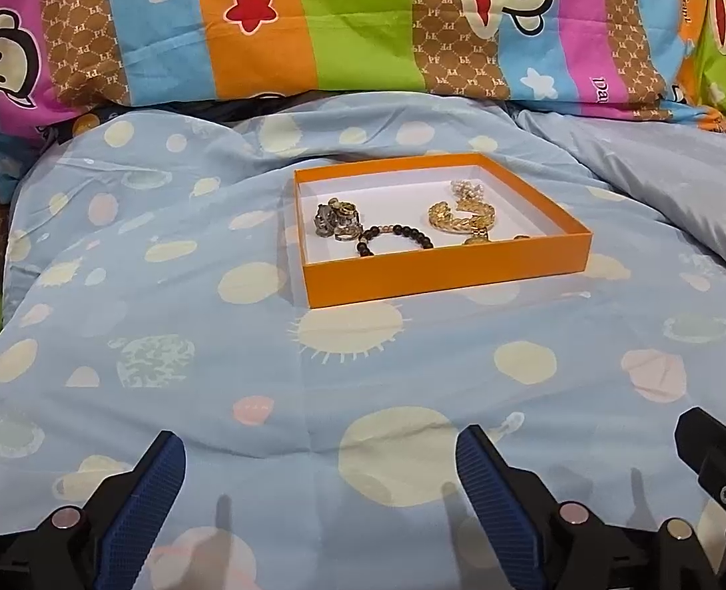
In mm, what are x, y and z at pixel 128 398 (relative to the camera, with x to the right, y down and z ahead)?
(-128, 56, 194)

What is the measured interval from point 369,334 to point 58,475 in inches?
7.38

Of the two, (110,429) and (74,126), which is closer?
(110,429)

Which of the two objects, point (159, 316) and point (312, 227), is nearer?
point (159, 316)

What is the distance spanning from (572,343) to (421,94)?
0.416 metres

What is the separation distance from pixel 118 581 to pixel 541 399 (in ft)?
0.590

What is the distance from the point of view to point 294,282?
27.9 cm

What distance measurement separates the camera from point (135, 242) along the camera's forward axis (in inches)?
14.32

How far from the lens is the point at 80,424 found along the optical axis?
7.00 inches

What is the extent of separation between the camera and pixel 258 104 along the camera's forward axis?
55.6 centimetres

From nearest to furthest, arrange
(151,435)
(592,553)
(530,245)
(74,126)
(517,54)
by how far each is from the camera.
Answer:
1. (592,553)
2. (151,435)
3. (530,245)
4. (74,126)
5. (517,54)

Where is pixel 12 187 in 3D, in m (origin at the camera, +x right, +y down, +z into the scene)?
(-0.549, -0.186, 0.461)

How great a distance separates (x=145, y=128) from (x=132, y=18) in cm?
16.8

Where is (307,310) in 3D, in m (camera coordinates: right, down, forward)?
(-0.034, 0.010, 0.252)

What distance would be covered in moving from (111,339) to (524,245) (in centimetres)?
28.2

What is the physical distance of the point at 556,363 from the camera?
0.198 m

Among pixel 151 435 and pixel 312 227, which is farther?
pixel 312 227

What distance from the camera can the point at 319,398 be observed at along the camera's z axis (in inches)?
7.55

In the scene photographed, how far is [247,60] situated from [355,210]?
11.37 inches

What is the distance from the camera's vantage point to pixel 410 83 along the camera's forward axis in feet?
1.690

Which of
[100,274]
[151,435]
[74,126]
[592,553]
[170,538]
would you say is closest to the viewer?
[592,553]

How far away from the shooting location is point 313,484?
15.4cm

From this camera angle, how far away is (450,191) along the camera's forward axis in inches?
15.81
